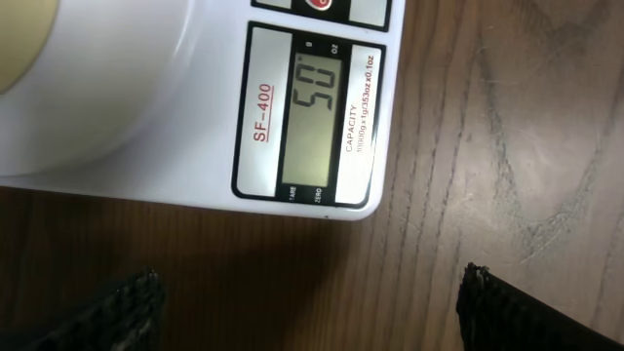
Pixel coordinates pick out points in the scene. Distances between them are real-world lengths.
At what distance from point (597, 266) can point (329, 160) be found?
147mm

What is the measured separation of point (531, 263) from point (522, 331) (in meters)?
0.103

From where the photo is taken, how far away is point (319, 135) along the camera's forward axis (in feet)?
0.421

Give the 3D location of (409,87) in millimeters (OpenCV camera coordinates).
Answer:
(44, -42, 148)

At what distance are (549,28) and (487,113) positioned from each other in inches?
1.98

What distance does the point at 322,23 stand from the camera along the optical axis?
12.6 cm

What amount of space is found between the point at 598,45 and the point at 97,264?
259mm

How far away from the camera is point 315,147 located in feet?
0.421

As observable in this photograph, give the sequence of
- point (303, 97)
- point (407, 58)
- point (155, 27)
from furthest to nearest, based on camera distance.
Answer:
point (407, 58), point (303, 97), point (155, 27)

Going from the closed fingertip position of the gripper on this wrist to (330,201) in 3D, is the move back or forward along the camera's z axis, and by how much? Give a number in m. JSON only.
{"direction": "forward", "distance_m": 0.035}

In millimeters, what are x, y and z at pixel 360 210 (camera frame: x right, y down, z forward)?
(19, 14, 132)

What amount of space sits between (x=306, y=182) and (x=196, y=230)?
5.9 cm

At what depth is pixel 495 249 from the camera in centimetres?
15.4

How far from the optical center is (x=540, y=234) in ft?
0.507

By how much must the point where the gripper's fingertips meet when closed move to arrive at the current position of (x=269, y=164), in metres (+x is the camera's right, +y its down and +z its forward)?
(-0.017, -0.038, 0.030)

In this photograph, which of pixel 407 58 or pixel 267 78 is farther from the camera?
pixel 407 58

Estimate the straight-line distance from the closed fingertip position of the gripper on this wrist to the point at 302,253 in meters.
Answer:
0.054

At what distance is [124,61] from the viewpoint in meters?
0.106

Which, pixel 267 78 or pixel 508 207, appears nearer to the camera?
pixel 267 78

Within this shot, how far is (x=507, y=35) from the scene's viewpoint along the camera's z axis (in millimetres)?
149

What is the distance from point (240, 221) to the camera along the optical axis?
14.7cm

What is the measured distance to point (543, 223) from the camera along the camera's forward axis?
154 millimetres

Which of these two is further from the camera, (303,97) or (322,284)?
(322,284)

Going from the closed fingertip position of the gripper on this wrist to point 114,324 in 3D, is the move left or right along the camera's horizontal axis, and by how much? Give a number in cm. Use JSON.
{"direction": "left", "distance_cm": 4.8}

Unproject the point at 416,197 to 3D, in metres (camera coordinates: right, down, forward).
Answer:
(0.049, 0.010, 0.151)

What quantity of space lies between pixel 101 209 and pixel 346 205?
112 mm

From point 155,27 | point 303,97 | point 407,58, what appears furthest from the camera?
point 407,58
